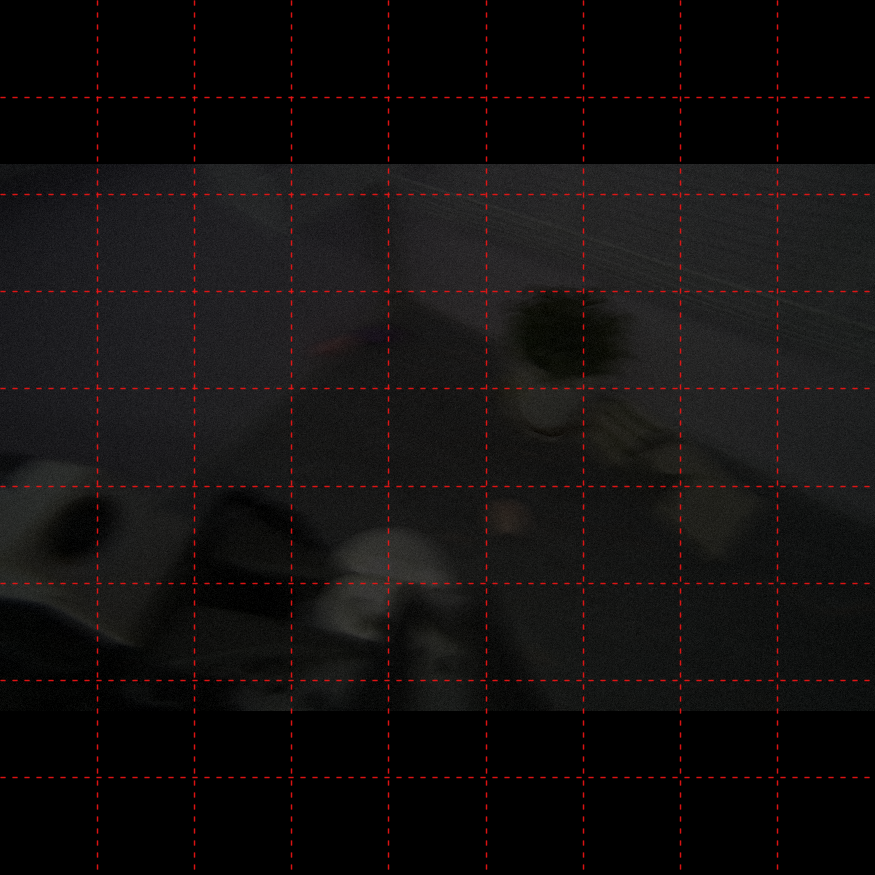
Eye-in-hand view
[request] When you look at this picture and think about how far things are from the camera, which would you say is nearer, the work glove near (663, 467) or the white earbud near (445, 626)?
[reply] white earbud
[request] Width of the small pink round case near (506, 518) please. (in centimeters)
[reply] 5.0
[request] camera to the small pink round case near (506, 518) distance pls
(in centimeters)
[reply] 44.5
